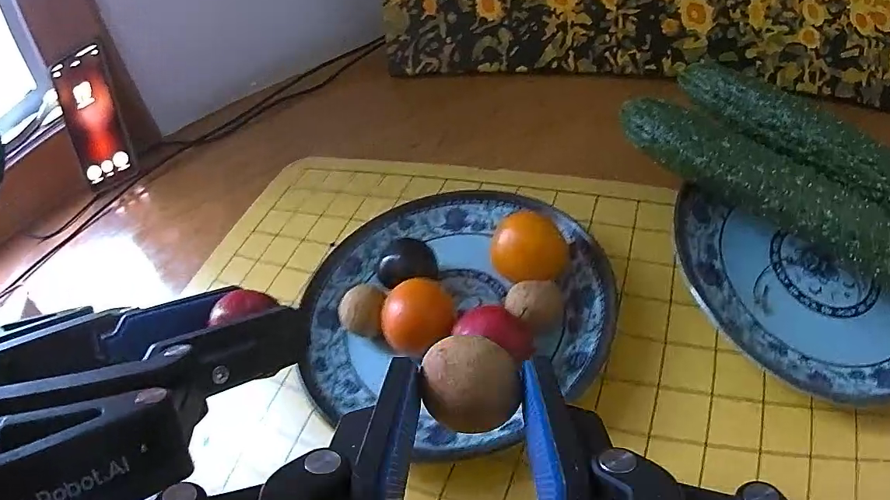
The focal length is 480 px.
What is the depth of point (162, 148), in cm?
44.6
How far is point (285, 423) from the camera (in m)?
0.196
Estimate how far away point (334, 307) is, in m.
0.229
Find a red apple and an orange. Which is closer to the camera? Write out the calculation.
Red apple: at (495, 323), depth: about 17.7 cm
Orange: at (526, 250), depth: about 20.4 cm
Depths: 17.7 < 20.4
Answer: red apple
